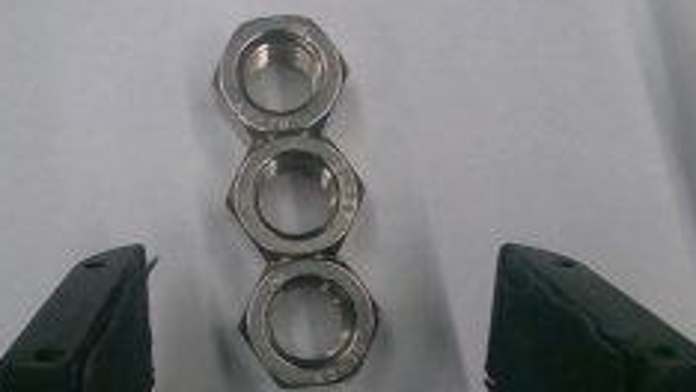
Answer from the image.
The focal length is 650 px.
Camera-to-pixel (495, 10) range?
13.1 cm
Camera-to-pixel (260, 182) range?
11.2 cm
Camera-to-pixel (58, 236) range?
11.2 cm
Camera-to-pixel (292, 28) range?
11.5 cm
